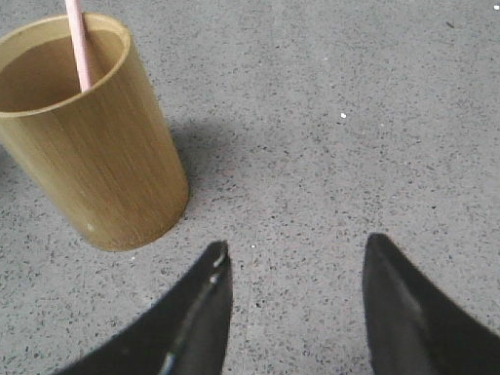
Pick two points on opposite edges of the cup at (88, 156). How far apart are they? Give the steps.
True size ≈ 14.5 cm
Endpoints: (35, 21), (125, 249)
Size in the image = √((125 − 35)² + (249 − 21)²) = 245 px
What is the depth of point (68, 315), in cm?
28.9
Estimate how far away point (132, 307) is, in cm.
28.9
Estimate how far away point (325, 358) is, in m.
0.263
